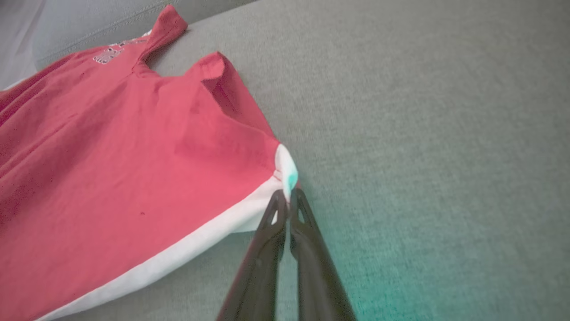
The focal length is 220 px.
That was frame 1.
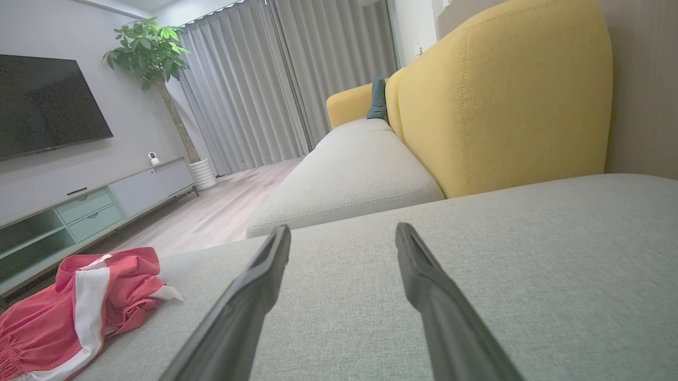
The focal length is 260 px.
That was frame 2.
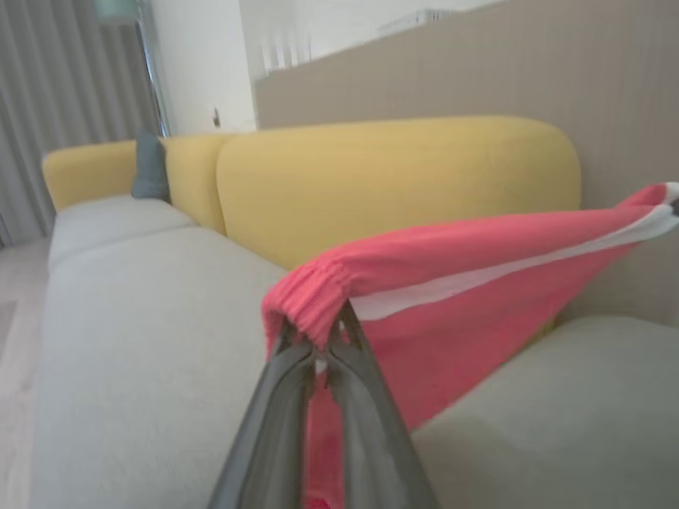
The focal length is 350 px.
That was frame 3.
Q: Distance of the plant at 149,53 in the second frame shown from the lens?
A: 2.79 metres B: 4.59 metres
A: A
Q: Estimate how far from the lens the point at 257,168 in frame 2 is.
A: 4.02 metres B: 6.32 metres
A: A
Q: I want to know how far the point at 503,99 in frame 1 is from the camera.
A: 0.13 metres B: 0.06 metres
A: A
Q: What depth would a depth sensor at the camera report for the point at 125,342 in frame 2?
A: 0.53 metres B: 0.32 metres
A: B
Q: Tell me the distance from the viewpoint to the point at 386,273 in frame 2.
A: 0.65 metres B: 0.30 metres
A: B
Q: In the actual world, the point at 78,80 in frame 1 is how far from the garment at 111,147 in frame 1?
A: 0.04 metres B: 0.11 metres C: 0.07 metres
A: B
